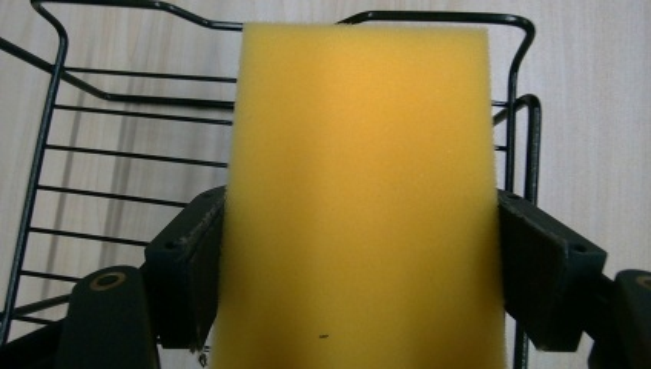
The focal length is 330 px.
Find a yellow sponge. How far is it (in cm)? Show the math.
Pixel: (361, 191)
Endpoints: (228, 196), (495, 196)
Size in the image = 495 - 228 = 267 px
Actual size: about 6.6 cm
Distance from the camera = focal length * actual size / size in the image = 330 * 6.6 / 267 = 8.2 cm
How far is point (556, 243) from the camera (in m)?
0.067
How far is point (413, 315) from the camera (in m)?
0.077
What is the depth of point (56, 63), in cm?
14.6
